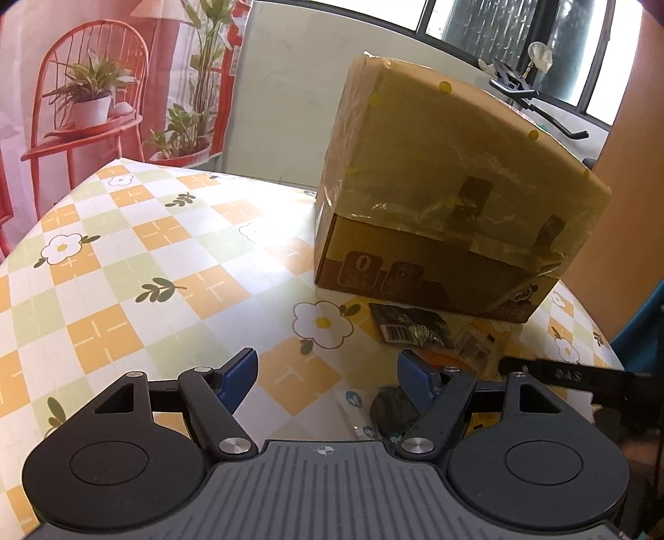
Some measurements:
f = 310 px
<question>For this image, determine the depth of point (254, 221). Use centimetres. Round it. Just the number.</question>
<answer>37</answer>
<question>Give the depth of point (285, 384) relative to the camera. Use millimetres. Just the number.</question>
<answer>218</answer>
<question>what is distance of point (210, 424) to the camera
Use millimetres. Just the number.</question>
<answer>67</answer>
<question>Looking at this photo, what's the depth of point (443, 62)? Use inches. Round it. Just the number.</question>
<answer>49</answer>
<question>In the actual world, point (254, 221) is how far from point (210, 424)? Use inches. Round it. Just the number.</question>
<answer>13</answer>
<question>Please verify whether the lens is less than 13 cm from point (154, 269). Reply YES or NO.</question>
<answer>NO</answer>
